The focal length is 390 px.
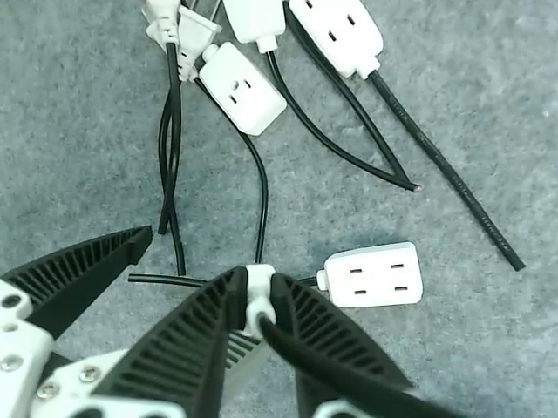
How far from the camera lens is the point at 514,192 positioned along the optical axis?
20.0 cm

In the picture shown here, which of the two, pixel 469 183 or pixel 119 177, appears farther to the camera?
pixel 119 177

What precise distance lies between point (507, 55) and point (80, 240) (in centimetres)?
29.8

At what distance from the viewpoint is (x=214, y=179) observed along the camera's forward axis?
0.25 metres

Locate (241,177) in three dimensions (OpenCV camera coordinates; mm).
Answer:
(-30, -20, 248)

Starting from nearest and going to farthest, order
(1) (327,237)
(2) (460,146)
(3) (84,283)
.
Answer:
(3) (84,283) < (2) (460,146) < (1) (327,237)

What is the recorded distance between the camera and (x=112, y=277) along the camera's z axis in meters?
0.17

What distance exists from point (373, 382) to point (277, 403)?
20.0 cm

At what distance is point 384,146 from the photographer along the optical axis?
0.21m

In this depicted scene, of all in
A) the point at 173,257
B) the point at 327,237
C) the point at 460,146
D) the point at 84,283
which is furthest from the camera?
the point at 173,257

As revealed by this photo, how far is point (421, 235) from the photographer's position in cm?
21.6

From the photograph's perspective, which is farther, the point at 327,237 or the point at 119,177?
the point at 119,177

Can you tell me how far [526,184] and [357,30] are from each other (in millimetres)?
116

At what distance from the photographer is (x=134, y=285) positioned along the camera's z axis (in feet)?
0.93

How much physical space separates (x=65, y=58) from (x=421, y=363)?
0.31 metres

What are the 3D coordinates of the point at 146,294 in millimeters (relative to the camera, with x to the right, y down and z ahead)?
(-101, 60, 279)

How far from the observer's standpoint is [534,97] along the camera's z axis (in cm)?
19.4

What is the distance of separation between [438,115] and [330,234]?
8.8cm

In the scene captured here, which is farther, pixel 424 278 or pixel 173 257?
pixel 173 257

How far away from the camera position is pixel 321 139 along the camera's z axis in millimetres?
225

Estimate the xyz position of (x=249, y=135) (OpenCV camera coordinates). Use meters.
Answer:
(-0.024, -0.046, 0.244)

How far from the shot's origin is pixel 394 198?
0.22 m

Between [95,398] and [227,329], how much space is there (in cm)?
4.0
